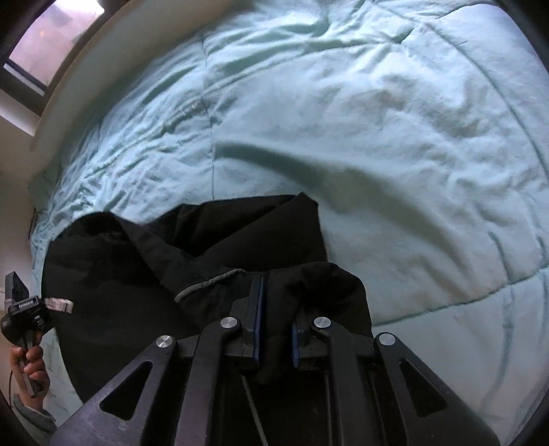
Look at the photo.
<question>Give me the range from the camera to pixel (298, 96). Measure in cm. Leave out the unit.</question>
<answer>19.9</answer>
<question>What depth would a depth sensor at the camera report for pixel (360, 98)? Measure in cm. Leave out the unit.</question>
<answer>17.3</answer>
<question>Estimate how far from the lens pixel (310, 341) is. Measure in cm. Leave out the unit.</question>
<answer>7.0</answer>
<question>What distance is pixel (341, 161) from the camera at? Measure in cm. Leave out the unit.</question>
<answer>17.1</answer>
